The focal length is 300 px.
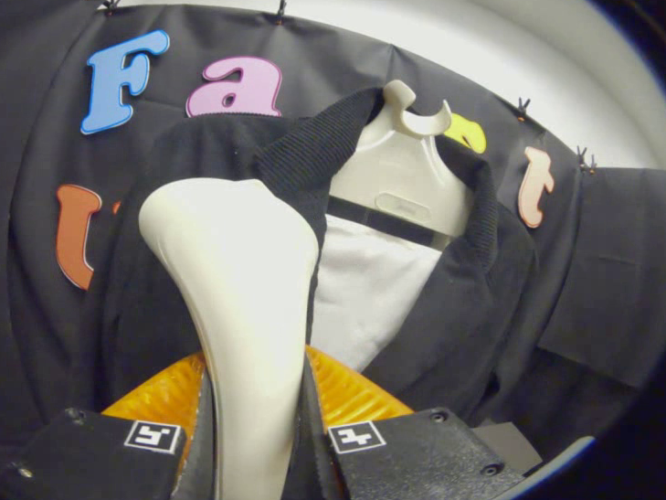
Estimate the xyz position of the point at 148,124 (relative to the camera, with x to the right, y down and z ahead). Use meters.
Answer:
(-0.403, -0.332, 0.529)

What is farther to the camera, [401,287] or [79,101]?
[79,101]

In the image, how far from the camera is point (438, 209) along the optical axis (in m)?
0.229

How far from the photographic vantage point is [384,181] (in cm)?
22.1

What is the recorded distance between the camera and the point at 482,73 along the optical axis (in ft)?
2.246

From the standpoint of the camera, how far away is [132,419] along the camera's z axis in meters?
0.064

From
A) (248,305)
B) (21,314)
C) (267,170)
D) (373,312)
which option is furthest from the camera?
(21,314)

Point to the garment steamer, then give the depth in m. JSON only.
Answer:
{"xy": [241, 310], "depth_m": 0.110}

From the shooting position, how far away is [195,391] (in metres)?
0.091

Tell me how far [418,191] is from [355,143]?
0.213 feet

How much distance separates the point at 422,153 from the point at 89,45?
0.924 m

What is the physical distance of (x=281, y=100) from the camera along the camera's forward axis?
1.956ft

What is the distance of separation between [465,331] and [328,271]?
0.119 m

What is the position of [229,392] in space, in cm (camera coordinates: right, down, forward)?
(-3.6, 6.4, 9.9)

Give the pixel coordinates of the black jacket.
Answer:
(143, 307)

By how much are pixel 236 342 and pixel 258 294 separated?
0.92 inches

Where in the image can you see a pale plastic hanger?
(402,174)

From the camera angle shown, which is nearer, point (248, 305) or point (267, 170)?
point (248, 305)

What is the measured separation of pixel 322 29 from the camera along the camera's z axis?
1.922ft

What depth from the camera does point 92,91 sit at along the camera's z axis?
1.523ft
